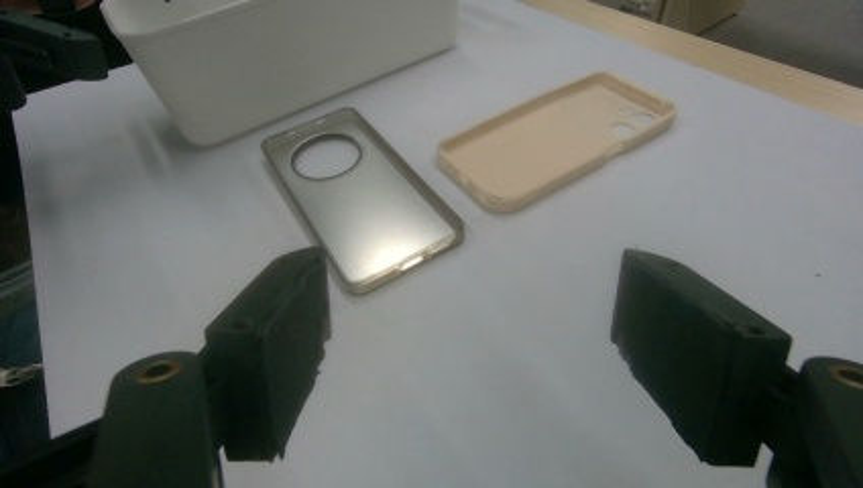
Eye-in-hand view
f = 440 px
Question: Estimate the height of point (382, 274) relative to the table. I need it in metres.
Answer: 0.000 m

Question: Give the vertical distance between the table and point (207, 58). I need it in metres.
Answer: 0.068 m

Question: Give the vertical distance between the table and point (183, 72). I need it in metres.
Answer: 0.064 m

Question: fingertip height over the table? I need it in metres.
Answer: 0.111 m

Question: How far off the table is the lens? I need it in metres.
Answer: 0.200 m

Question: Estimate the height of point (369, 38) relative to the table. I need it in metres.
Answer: 0.042 m

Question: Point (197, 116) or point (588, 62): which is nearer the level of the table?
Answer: point (588, 62)

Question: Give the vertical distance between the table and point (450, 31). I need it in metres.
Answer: 0.019 m

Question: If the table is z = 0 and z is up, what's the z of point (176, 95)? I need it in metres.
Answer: 0.050 m

